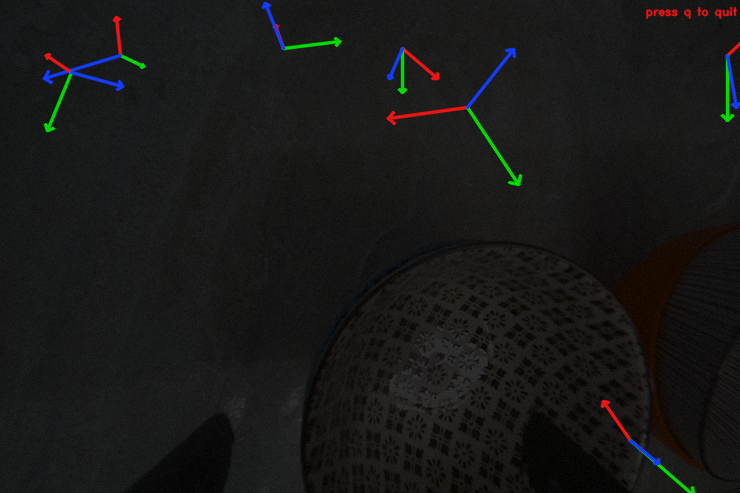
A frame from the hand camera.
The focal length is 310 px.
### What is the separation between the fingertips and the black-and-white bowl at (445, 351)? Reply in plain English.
I'd put it at 0.071m.

